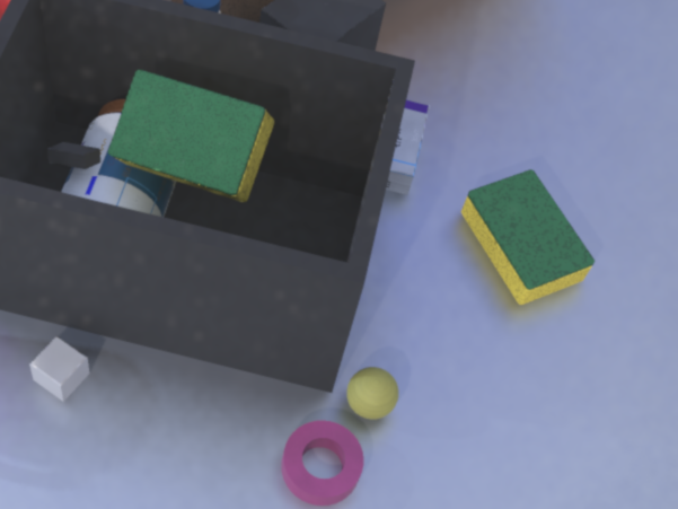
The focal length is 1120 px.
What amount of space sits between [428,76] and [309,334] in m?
0.357

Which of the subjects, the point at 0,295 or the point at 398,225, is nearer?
the point at 0,295

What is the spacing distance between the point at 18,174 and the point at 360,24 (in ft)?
1.018

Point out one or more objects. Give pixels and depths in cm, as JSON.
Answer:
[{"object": "cube", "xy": [60, 368], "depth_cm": 81.9}, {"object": "ball", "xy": [372, 393], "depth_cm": 83.3}, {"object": "sponge", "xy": [527, 236], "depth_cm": 93.4}]

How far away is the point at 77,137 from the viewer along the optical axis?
0.963m

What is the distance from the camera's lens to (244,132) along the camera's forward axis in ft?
2.649

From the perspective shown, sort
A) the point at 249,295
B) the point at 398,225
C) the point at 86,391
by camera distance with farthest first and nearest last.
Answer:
the point at 398,225
the point at 86,391
the point at 249,295

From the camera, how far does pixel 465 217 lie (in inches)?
38.20

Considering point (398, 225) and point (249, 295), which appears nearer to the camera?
point (249, 295)

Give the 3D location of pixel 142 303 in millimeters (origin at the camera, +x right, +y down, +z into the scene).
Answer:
(-143, 35, 812)

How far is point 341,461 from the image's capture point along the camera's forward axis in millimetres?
839

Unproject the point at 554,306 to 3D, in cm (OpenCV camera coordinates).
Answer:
(18.0, 4.3, 93.9)

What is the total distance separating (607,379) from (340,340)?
24.6 cm

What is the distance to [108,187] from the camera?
2.764ft

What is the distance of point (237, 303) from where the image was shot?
30.83 inches

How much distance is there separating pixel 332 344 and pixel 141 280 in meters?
0.144

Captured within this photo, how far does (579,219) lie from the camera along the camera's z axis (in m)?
0.990

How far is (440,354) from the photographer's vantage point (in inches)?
35.46
